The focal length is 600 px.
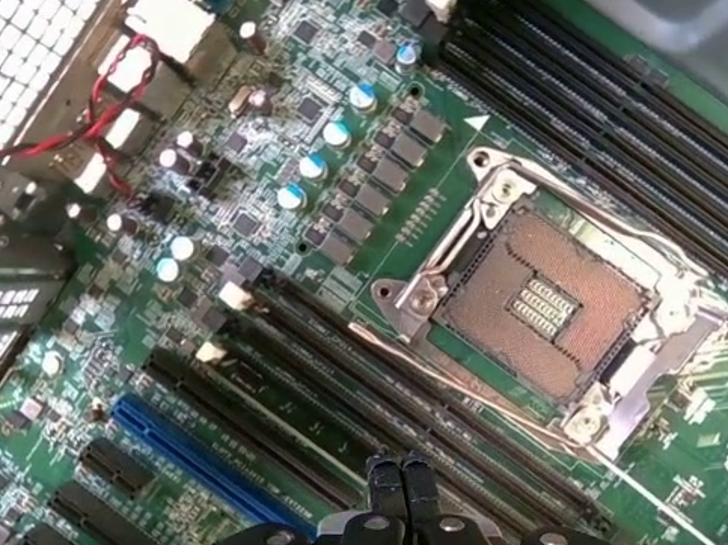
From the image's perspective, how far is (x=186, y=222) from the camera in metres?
0.212

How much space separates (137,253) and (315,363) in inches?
2.98

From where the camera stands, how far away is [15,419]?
21.2 centimetres

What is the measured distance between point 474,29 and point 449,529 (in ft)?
0.533

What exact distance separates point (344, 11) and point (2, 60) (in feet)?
0.358

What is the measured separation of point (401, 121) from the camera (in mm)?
207

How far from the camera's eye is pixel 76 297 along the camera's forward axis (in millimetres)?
214

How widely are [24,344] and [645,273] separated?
0.225 m

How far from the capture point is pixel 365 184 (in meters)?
0.203

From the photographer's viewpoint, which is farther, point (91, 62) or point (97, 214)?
point (97, 214)

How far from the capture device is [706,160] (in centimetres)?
20.2

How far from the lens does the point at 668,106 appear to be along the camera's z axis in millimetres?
200

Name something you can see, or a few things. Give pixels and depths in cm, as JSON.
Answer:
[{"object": "square socket", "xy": [546, 298], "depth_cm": 20.5}]

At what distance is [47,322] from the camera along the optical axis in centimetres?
21.5

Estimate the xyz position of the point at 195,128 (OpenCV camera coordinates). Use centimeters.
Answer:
(-6.0, -5.1, 21.3)

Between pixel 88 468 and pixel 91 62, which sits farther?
pixel 88 468

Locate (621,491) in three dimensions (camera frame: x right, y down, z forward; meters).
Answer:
(0.090, 0.077, 0.203)
